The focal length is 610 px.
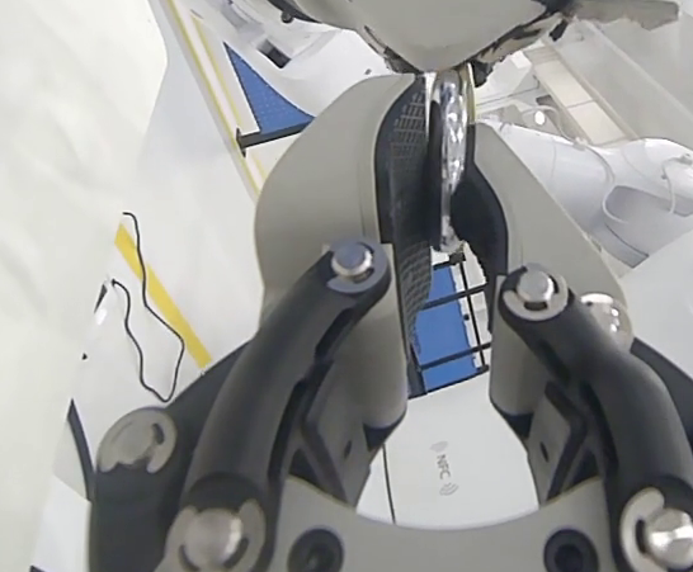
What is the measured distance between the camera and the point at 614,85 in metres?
7.38

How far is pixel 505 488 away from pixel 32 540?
0.894 ft

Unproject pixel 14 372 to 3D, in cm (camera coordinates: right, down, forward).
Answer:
(-16.1, 4.0, 34.0)

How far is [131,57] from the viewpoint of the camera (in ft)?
1.88

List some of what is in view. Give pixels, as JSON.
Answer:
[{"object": "grey key", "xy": [623, 12]}, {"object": "lock", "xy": [444, 131]}]

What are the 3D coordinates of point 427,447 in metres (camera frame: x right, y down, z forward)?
(0.060, 0.115, 0.473)

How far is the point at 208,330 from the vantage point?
2696mm

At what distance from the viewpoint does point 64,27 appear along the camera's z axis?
44.3cm

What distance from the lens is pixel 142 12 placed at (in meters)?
0.63

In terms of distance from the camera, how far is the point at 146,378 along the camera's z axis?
82.92 inches

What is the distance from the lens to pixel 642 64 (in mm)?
7192

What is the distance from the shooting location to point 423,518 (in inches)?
17.40

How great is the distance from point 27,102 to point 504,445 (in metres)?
0.39
